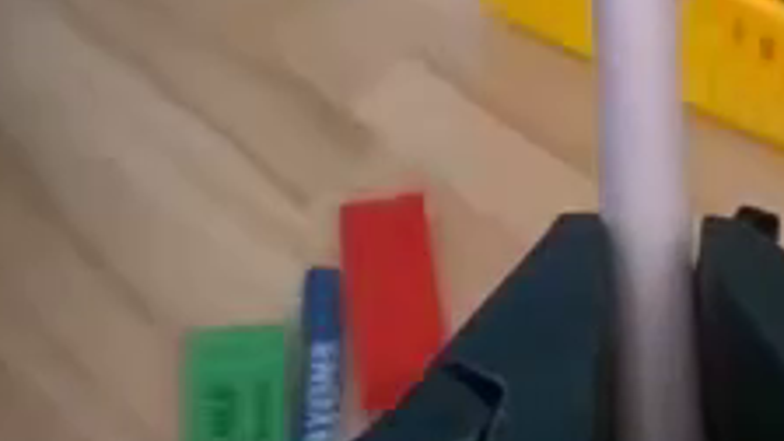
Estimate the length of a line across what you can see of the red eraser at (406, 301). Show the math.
Physical span ≈ 1.9 cm
Edges: (349, 310), (439, 297)
Apparent span = √((439 − 349)² + (310 − 297)²) = 91 px
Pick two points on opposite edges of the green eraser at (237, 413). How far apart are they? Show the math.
Physical span ≈ 2.2 cm
Edges: (183, 413), (292, 413)
Apparent span = 292 − 183 = 109 px
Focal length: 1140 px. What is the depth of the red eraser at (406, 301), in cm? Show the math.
Depth = focal length × physical span ÷ apparent span = 1140 × 1.9 ÷ 91 = 23.8 cm
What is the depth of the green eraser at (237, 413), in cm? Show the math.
Depth = focal length × physical span ÷ apparent span = 1140 × 2.2 ÷ 109 = 23.0 cm
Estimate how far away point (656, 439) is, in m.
0.090
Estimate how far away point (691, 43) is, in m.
0.263
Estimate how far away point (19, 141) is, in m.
0.269
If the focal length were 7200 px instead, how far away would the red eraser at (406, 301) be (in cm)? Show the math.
Depth = focal length × physical span ÷ apparent span = 7200 × 1.9 ÷ 91 = 150.3 cm
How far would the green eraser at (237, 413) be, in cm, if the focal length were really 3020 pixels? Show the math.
Depth = focal length × physical span ÷ apparent span = 3020 × 2.2 ÷ 109 = 61.0 cm
